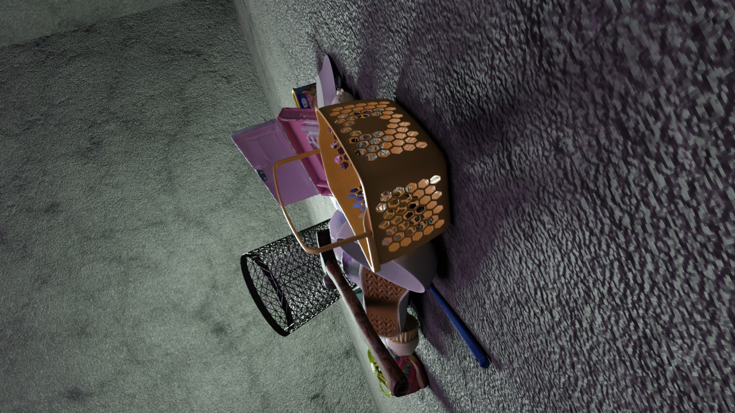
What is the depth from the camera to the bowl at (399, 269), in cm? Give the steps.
Edge pixels: (330, 234), (436, 271)
Physical size parallel to the image plane: about 14.3 cm
Apparent size = sqrt((436 - 330)^2 + (271 - 234)^2) = 112 px
Focal length: about 530 px
Depth = focal length * physical size / apparent size = 530 * 14.3 / 112 = 67.7 cm
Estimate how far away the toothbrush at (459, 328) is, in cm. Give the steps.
Edge pixels: (431, 283), (487, 367)
Physical size parallel to the image plane: about 13.0 cm
Apparent size = sqrt((487 - 431)^2 + (367 - 283)^2) = 101 px
Depth = focal length * physical size / apparent size = 530 * 13.0 / 101 = 68.2 cm
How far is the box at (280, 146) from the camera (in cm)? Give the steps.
Edge pixels: (282, 108), (300, 201)
Physical size parallel to the image plane: about 17.0 cm
Apparent size = sqrt((300 - 282)^2 + (201 - 108)^2) = 95 px
Depth = focal length * physical size / apparent size = 530 * 17.0 / 95 = 94.8 cm
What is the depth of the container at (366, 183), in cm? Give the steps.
Edge pixels: (275, 187), (448, 187)
Physical size parallel to the image plane: about 19.2 cm
Apparent size = 448 - 275 = 173 px
Depth = focal length * physical size / apparent size = 530 * 19.2 / 173 = 58.8 cm
